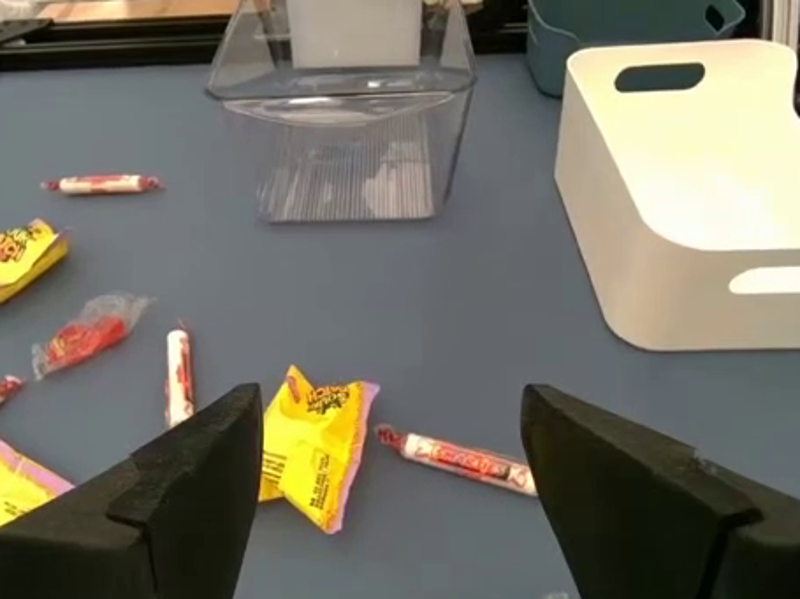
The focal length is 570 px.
- Of the yellow packet at x=319, y=441 or the pink stick at x=461, y=459, which would a right-moving sweep hit last?
[A] the yellow packet [B] the pink stick
- [B]
- To slide the pink stick at x=461, y=459 away from the yellow packet at x=319, y=441, which way do I push it, right or left, from the camera's view?
[A] left [B] right
- [B]
